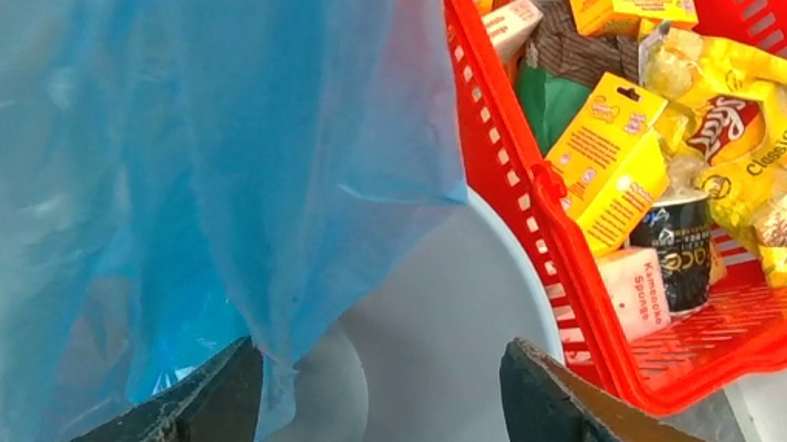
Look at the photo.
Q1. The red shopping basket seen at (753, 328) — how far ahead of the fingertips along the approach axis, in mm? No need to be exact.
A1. 151 mm or so.

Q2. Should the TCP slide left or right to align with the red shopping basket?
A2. Should be right.

